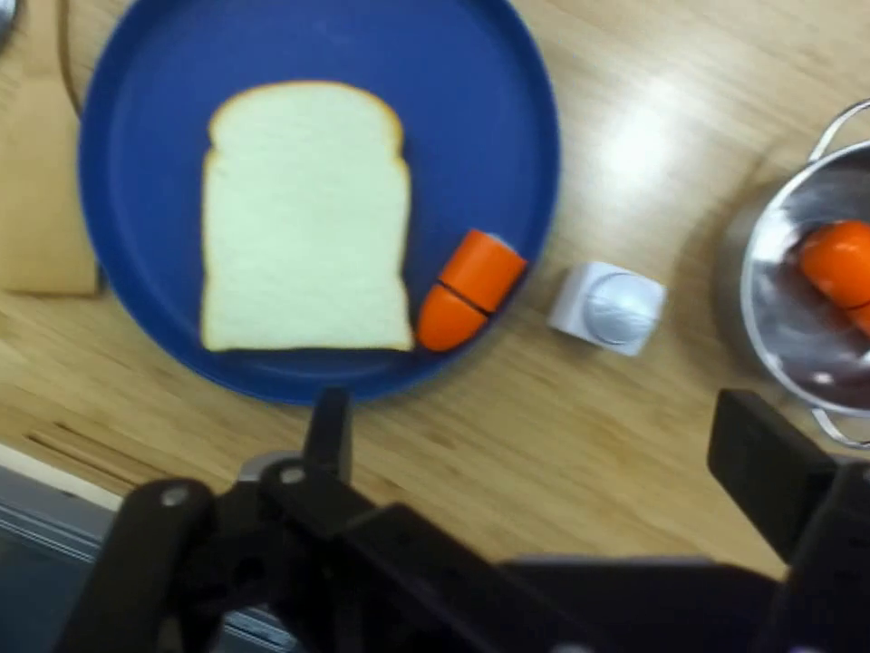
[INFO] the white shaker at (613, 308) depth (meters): 0.289
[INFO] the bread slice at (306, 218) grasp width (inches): 4.1
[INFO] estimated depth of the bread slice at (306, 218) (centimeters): 33.4
